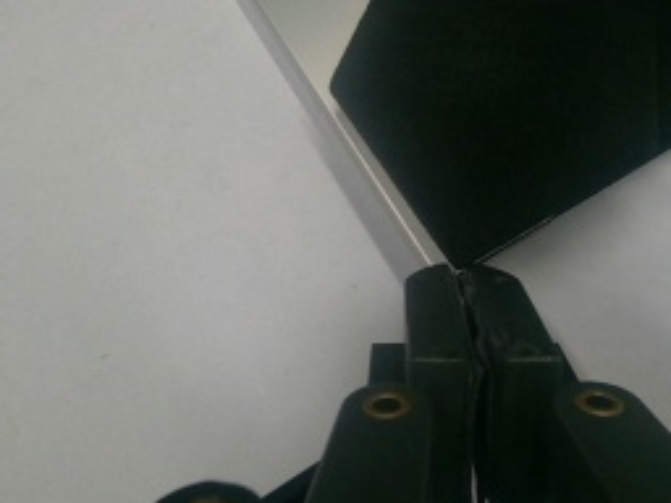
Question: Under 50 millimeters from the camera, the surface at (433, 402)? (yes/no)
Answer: no

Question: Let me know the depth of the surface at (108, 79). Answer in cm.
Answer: 13.9 centimeters

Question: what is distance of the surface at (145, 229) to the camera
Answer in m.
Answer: 0.126 meters

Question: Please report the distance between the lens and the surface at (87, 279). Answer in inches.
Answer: 4.9 inches

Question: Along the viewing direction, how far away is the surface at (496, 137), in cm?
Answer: 12.0 centimeters

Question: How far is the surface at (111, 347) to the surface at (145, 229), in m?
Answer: 0.025 meters

